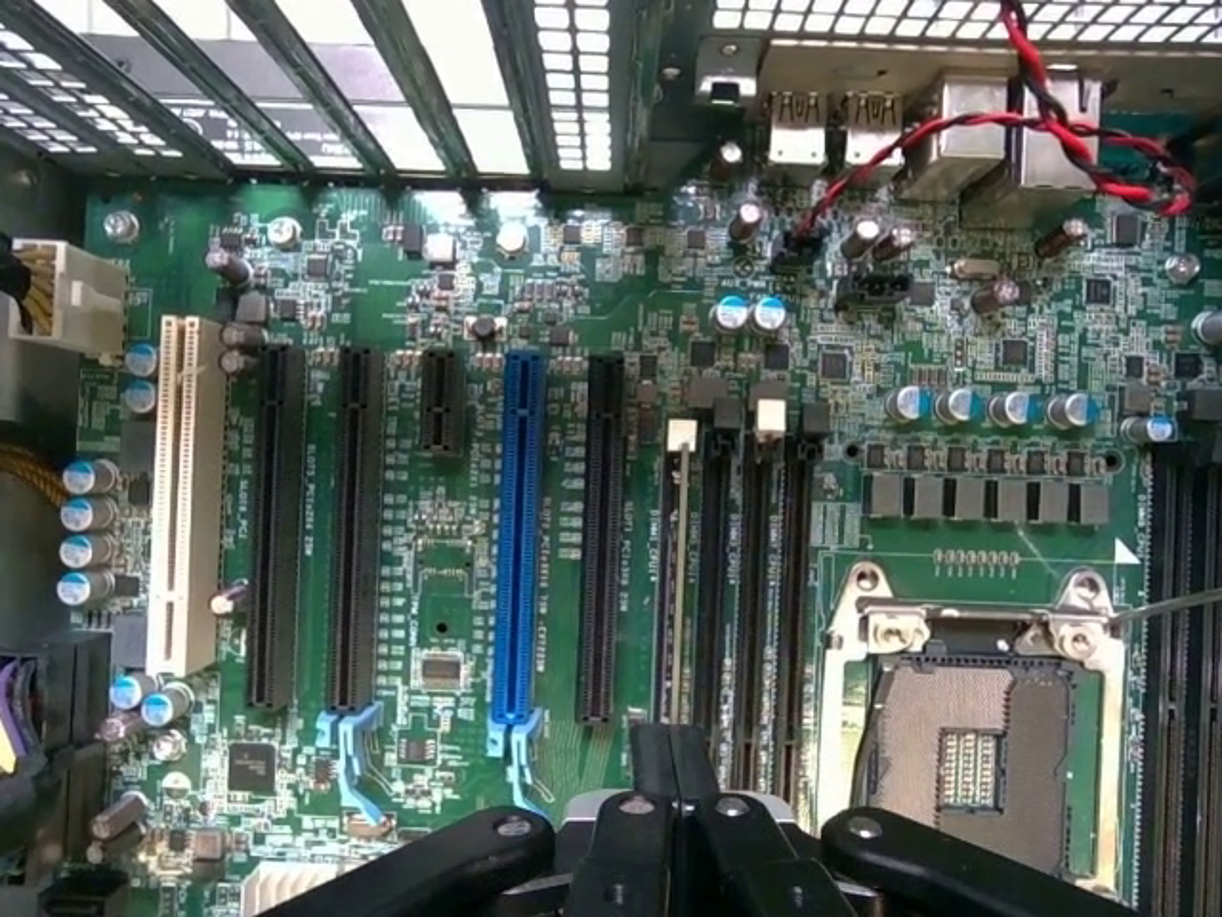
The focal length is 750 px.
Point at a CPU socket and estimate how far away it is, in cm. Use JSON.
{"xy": [974, 734], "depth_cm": 19.0}
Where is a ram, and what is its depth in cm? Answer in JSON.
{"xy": [673, 575], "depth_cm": 18.9}
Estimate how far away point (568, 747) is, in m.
0.191
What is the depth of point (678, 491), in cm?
18.6
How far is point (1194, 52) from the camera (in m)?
0.155
